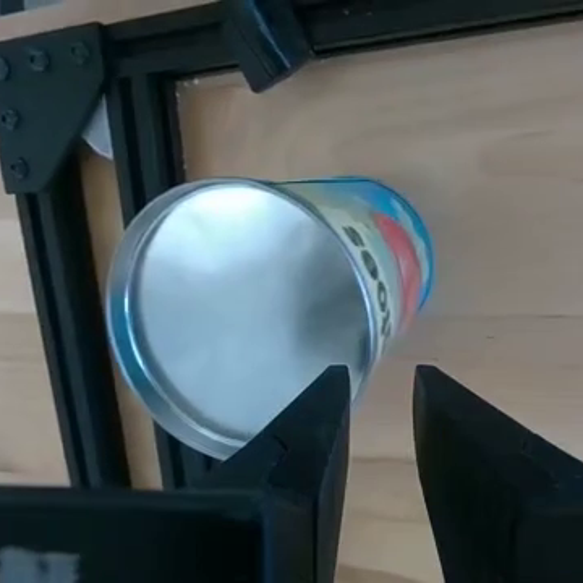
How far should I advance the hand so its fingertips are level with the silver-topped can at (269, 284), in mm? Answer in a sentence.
The forward offset of the silver-topped can at (269, 284) from the gripper's fingertips along the gripper's axis is 16 mm.
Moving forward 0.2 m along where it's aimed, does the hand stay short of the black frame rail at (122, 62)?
No
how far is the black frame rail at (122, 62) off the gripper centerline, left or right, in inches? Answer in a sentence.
Taken left-right from the claw, the black frame rail at (122, 62) is located 4 in left.
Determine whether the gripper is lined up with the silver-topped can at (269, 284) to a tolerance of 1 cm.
No
